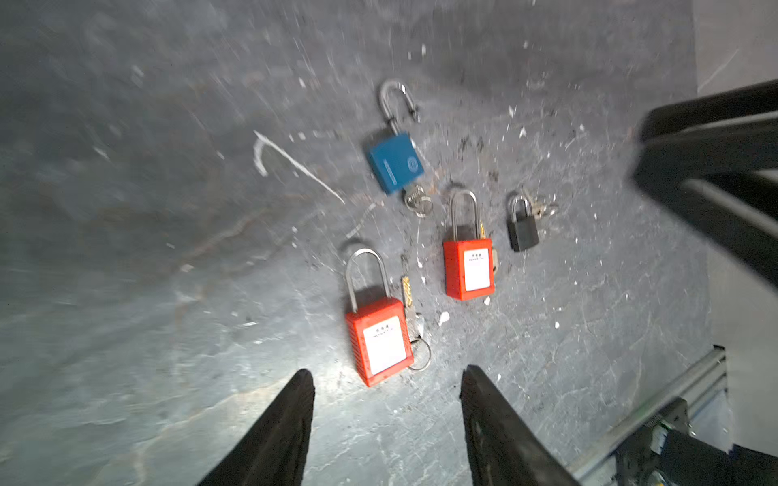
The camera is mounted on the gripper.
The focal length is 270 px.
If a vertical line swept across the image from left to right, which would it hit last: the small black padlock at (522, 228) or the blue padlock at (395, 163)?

the small black padlock

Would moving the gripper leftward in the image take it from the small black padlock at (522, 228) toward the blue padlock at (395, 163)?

yes

